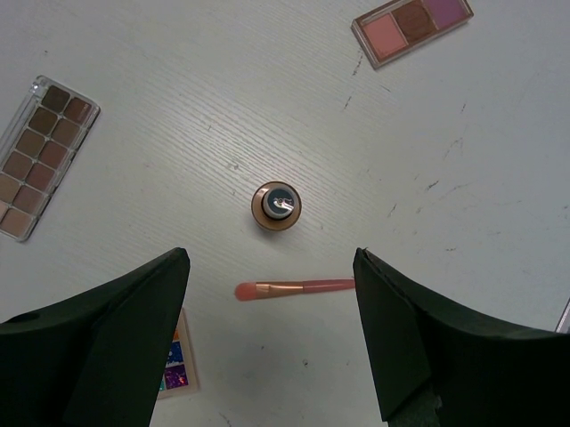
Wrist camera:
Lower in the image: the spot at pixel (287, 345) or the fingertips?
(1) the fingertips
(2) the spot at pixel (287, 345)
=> (2) the spot at pixel (287, 345)
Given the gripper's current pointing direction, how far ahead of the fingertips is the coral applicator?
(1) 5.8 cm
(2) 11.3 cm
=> (1) 5.8 cm
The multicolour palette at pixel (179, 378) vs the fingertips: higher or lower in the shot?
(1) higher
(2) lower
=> (2) lower
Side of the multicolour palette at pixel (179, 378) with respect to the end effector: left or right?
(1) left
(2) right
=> (1) left
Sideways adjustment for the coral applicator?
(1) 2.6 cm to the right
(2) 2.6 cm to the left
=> (2) 2.6 cm to the left
